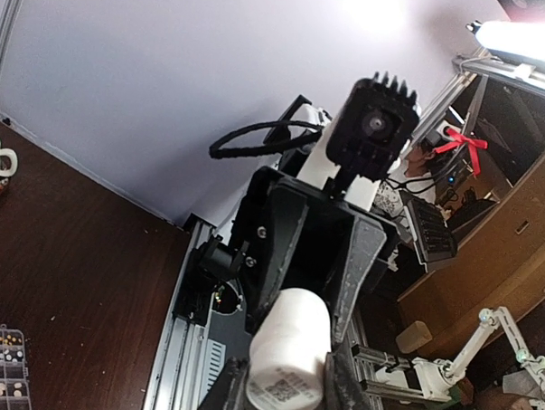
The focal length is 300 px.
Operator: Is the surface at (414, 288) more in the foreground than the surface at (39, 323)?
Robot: No.
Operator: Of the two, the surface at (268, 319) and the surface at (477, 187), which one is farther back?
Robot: The surface at (477, 187).
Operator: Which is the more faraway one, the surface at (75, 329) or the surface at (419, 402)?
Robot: The surface at (419, 402).
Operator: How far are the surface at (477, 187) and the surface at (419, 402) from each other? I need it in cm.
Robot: 372.8 cm.
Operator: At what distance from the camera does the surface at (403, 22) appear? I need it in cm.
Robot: 54.0 cm.
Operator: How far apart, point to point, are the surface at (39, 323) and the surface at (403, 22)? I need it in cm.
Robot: 88.8 cm.
